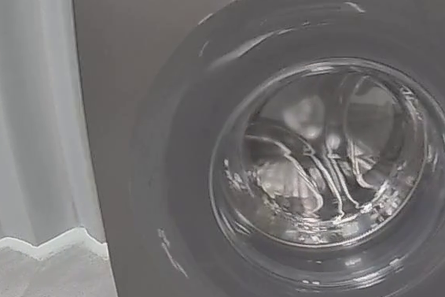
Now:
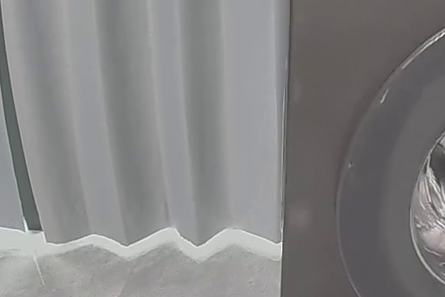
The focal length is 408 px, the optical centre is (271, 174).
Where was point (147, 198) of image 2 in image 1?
[53, 199]
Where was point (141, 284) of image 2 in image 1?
[45, 282]
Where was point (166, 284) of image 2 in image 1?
[67, 282]
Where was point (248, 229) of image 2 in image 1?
hidden
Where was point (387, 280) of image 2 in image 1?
[198, 270]
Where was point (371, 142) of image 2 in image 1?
[149, 135]
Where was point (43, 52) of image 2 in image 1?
out of view
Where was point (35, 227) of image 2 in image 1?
out of view
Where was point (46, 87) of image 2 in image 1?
out of view
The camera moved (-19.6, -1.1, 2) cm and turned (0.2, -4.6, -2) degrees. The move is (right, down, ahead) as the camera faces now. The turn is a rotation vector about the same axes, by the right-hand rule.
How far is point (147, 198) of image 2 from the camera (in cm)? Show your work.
Same point in image 1: (53, 199)
Lens distortion: too large to triangulate
Depth ≈ 113.3 cm
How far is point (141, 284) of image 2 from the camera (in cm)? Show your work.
Same point in image 1: (45, 282)
Lens distortion: too large to triangulate
Depth ≈ 100.8 cm
